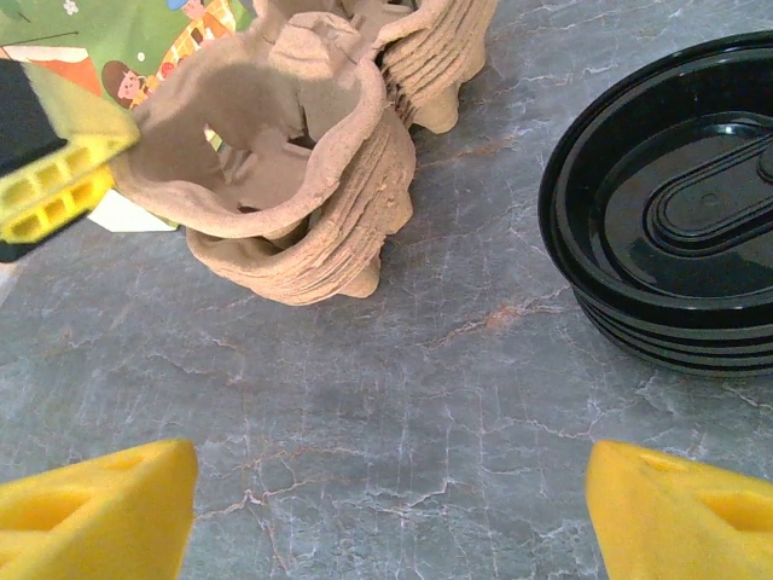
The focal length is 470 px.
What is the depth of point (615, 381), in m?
0.173
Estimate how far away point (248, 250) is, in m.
0.203
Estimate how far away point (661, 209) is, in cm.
14.3
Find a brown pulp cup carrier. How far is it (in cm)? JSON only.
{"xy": [288, 212], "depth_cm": 16.6}
